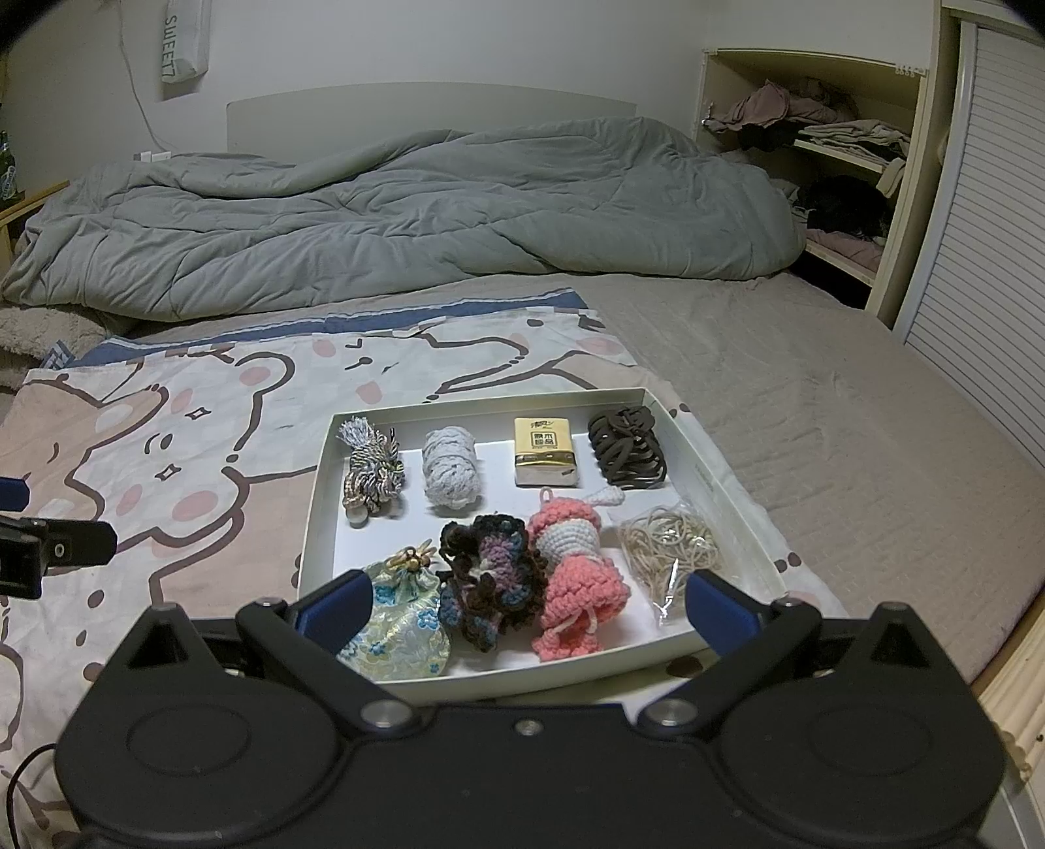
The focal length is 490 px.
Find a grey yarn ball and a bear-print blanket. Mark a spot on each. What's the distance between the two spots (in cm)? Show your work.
Grey yarn ball: at (452, 467), depth ≈ 39.4 cm
Bear-print blanket: at (196, 458), depth ≈ 43.0 cm
Offset in the image plane ≈ 29.3 cm
Depth offset = 43.0 − 39.4 = 3.6 cm
Distance = √(offset in the image plane² + depth offset²) = √(29.3² + 3.6²) = 29.5 cm
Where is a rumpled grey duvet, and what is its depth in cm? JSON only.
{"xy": [392, 223], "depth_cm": 80.8}
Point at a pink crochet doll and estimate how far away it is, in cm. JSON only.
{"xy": [575, 575], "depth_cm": 29.6}
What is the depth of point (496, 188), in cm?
90.0
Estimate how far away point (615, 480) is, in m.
0.442
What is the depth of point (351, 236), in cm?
77.9
